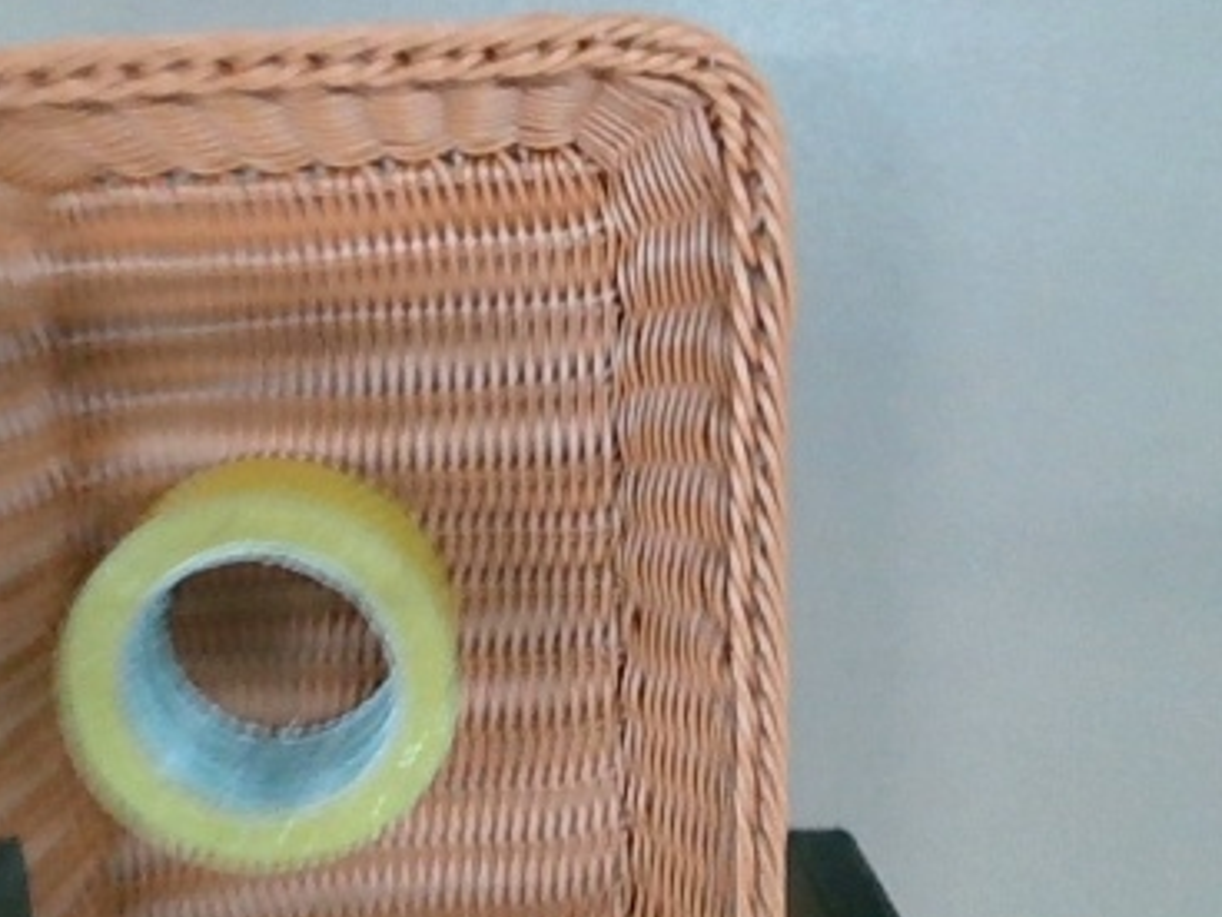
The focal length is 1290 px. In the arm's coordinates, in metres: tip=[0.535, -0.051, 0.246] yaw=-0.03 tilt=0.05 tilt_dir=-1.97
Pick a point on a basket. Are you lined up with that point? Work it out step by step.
Basket: at (466, 267)
Spot straight below the gripper: (462, 459)
Error right in the image ≈ 0.002 m
Error up in the image ≈ 0.059 m
Image right, in the arm's axes = (cos(yaw), sin(yaw)) = (cos(-0.03), sin(-0.03)) = (1.000, -0.030)
Image up, in the arm's axes = (-sin(yaw), cos(yaw)) = (0.030, 1.000)
Move = error right × image right + error up × image up = 0.002 × (1.000, -0.030) + 0.059 × (0.030, 1.000) = (0.004, 0.059) m
Target = tip + move = (0.535, -0.051) + (0.004, 0.059) = (0.539, 0.008) m
Distance to move = √(0.004² + 0.059²) = 0.059 m
Lined up (within 0.02 m)? 0.059 ≥ 0.02, so no
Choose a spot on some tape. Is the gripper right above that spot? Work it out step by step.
Tape: at (224, 789)
Spot straight below the gripper: (462, 459)
Error right in the image ≈ -0.068 m
Error up in the image ≈ -0.088 m
Image right, in the arm's axes = (cos(yaw), sin(yaw)) = (cos(-0.03), sin(-0.03)) = (1.000, -0.030)
Image up, in the arm's axes = (-sin(yaw), cos(yaw)) = (0.030, 1.000)
Move = error right × image right + error up × image up = -0.068 × (1.000, -0.030) + (-0.088) × (0.030, 1.000) = (-0.071, -0.086) m
Target = tip + move = (0.535, -0.051) + (-0.071, -0.086) = (0.464, -0.137) m
Distance to move = √((-0.071)² + (-0.086)²) = 0.112 m
Lined up (within 0.02 m)? 0.112 ≥ 0.02, so no
